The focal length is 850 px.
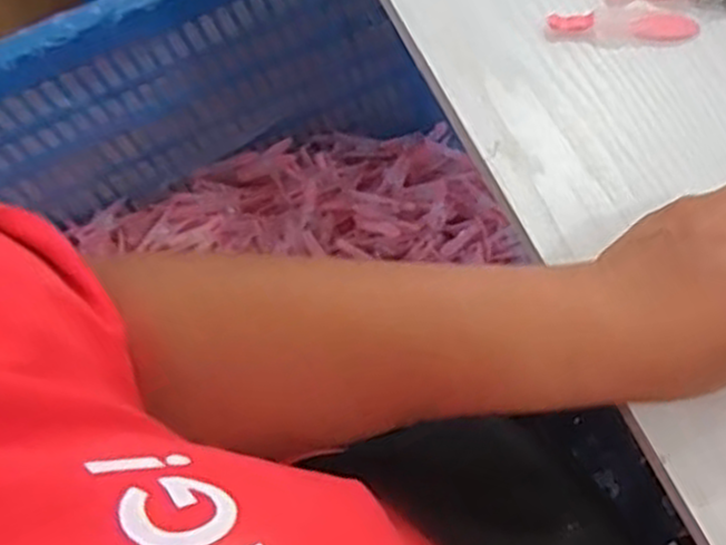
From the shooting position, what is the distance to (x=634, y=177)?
39.9cm

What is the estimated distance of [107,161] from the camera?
1093mm

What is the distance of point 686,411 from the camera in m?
0.35

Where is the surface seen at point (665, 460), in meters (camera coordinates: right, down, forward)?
(0.131, 0.082, 0.347)

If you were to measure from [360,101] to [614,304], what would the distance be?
875 mm

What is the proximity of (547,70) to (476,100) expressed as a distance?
0.04 metres

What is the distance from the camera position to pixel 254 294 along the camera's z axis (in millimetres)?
357

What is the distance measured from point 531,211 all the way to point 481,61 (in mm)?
88

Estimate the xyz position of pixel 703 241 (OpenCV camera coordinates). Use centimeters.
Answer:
(12.7, -1.3, 30.0)

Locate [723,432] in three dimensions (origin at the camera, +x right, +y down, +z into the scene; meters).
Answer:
(0.158, 0.070, 0.346)

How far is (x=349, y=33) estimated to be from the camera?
1042mm

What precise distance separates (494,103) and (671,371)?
0.589ft

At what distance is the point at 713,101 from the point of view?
1.335 ft

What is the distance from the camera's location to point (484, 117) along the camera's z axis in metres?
0.43

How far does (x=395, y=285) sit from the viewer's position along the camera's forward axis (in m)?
0.34

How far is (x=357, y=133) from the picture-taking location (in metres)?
1.20
